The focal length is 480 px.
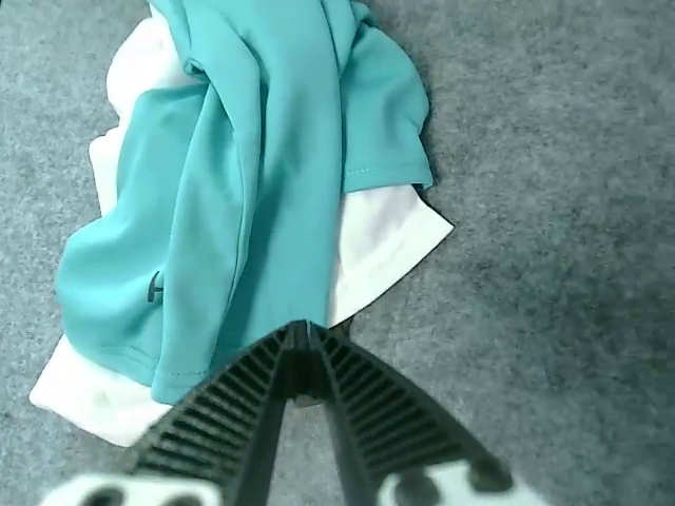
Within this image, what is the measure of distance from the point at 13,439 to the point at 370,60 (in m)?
0.31

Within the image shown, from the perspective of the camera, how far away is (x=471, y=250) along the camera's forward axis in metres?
0.25

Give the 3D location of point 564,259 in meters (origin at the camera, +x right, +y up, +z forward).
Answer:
(0.116, -0.003, 0.242)

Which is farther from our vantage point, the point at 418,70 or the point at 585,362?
the point at 418,70

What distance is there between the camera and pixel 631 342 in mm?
227

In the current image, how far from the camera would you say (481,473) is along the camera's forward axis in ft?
0.25

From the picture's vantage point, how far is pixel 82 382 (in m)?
0.26

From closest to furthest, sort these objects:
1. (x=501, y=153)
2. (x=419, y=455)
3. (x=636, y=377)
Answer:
(x=419, y=455)
(x=636, y=377)
(x=501, y=153)

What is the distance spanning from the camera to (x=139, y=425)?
25.9cm

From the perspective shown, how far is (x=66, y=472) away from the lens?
282 millimetres

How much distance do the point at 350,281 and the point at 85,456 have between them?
7.49 inches

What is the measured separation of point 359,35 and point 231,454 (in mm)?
226

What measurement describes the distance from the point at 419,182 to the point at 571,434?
0.14m

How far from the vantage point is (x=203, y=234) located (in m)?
0.21

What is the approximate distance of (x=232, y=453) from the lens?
84 millimetres

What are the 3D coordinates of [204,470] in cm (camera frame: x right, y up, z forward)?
(-2.2, -3.6, 8.0)

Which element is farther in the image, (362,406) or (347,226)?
(347,226)
